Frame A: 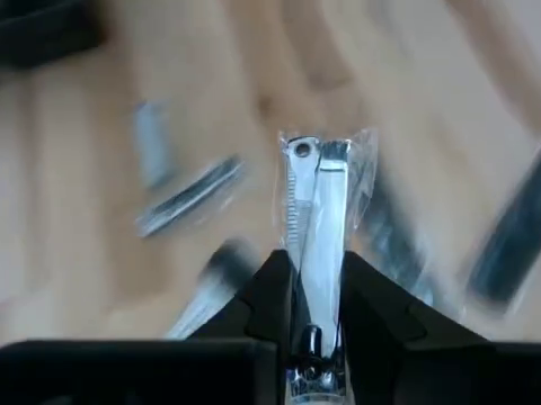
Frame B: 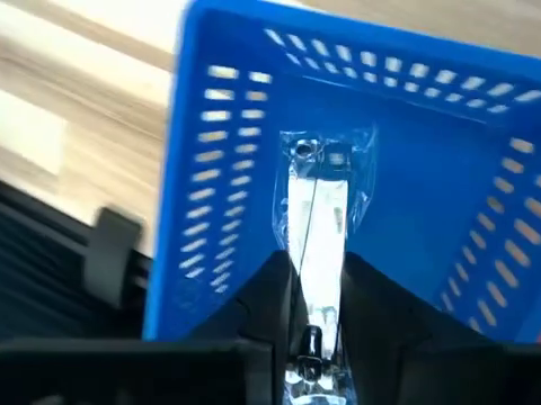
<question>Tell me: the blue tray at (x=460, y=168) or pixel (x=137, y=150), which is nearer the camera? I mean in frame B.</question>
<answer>The blue tray at (x=460, y=168).</answer>
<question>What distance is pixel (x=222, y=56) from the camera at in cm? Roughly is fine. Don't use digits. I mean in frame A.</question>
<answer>Thirty-one centimetres.</answer>
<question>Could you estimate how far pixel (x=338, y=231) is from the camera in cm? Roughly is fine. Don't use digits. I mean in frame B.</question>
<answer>Ten centimetres.</answer>
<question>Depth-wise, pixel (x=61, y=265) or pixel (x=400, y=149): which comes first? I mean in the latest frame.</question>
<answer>Pixel (x=400, y=149).</answer>
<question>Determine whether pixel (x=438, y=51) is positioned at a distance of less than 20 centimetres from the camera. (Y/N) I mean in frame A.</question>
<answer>N.</answer>
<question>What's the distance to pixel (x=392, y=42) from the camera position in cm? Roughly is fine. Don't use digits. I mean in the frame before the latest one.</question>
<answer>Twenty-nine centimetres.</answer>
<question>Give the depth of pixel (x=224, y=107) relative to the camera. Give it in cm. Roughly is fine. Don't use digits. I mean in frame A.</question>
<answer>Twenty-nine centimetres.</answer>
